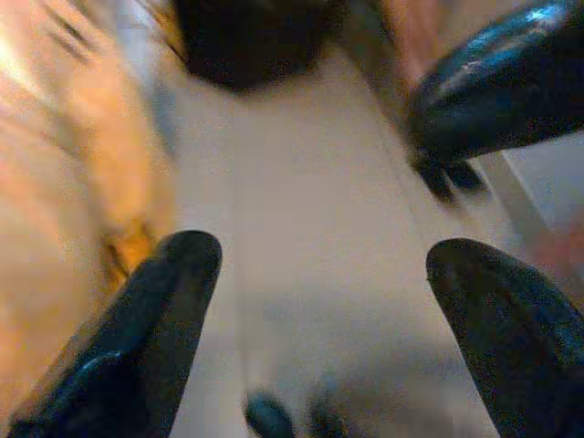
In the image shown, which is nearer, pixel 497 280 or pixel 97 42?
pixel 497 280

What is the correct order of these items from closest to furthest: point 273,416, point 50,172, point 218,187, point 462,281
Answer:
point 462,281
point 50,172
point 273,416
point 218,187

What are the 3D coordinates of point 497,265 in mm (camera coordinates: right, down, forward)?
(43, 10, 79)

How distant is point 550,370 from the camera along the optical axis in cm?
6.0

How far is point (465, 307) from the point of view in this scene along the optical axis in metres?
0.086

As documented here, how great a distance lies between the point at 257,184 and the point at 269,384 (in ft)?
1.502

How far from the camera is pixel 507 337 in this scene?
7.0 cm

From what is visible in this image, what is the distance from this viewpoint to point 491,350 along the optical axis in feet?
0.249

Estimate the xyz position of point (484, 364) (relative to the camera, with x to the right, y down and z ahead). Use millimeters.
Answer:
(40, 31, 78)

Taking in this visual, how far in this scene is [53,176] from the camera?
9.04 inches

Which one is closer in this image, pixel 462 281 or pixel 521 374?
pixel 521 374

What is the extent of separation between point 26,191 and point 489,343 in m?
0.238

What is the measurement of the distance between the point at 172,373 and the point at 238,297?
71.5 centimetres

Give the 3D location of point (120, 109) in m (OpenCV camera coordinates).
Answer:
(-0.165, -0.103, 0.346)

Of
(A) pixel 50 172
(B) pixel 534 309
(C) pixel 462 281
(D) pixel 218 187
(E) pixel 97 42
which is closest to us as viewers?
(B) pixel 534 309

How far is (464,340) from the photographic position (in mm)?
87

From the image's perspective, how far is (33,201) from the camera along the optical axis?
0.212 meters

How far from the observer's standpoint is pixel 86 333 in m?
0.061

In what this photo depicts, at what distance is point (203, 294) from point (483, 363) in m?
0.066

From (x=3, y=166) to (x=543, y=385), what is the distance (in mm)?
246

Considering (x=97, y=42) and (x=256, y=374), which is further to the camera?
(x=256, y=374)

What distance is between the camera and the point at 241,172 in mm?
920

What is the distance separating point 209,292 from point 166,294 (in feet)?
0.096
